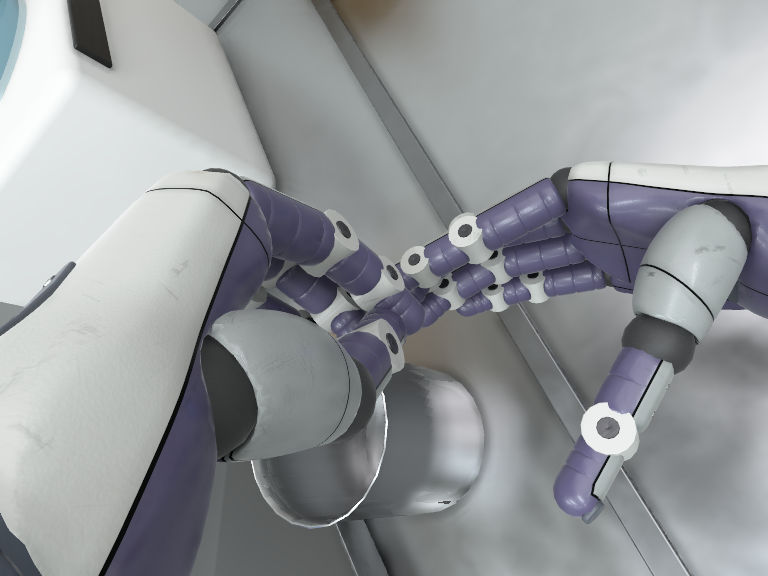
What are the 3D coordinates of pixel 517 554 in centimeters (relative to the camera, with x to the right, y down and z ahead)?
(8.2, 16.4, 35.1)

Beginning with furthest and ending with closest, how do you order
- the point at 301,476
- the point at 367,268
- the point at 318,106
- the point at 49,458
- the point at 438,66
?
the point at 318,106 > the point at 438,66 > the point at 301,476 > the point at 367,268 > the point at 49,458

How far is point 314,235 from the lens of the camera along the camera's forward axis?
0.16m

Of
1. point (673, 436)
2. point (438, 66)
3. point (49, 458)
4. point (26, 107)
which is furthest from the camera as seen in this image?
point (438, 66)

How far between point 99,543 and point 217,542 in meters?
0.49

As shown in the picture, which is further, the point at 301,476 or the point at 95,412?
the point at 301,476

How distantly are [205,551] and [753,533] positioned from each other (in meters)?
0.42

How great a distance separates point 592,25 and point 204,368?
0.42 metres

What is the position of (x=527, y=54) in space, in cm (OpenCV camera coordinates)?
(11.1, -18.1, 44.1)

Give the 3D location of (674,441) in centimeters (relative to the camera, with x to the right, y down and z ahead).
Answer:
(16.1, 8.5, 31.6)

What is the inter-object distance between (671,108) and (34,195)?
1.591ft

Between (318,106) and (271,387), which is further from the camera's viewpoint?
(318,106)

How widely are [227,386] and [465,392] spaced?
0.31 metres

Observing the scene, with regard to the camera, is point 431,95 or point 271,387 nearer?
point 271,387

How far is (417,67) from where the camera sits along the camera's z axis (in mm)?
508

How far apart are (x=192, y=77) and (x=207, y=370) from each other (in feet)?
1.80

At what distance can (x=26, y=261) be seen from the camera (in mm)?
520

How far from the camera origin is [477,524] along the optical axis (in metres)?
0.37

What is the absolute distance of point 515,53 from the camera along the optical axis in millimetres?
448

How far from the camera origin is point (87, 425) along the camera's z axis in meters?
0.07

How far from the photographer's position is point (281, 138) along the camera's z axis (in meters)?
0.60

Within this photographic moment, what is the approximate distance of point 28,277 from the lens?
0.54 m

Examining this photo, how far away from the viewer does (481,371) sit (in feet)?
1.30
